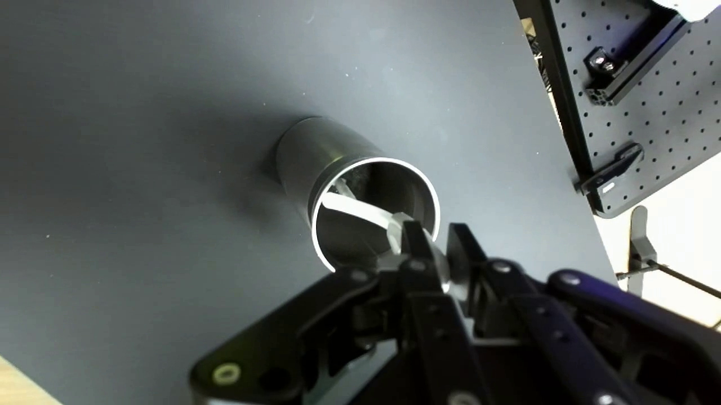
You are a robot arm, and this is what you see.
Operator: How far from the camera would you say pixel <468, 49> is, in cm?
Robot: 48.6 cm
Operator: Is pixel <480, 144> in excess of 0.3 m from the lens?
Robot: yes
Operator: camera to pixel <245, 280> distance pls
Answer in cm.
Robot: 49.5 cm
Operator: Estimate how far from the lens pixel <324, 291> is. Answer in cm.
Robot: 11.2 cm
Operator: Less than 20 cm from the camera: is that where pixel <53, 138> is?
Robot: no
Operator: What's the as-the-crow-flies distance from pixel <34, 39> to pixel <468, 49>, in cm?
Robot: 43.8 cm
